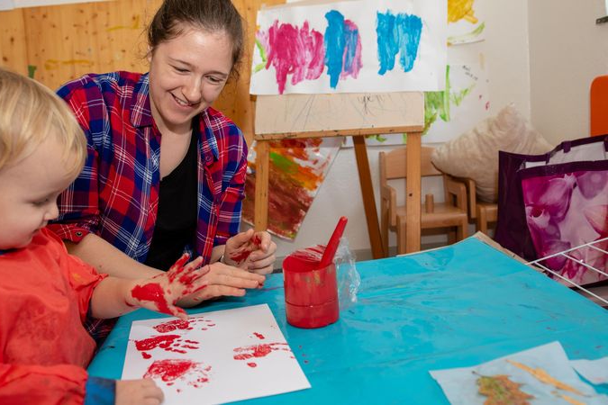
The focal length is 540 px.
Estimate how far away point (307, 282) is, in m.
0.990
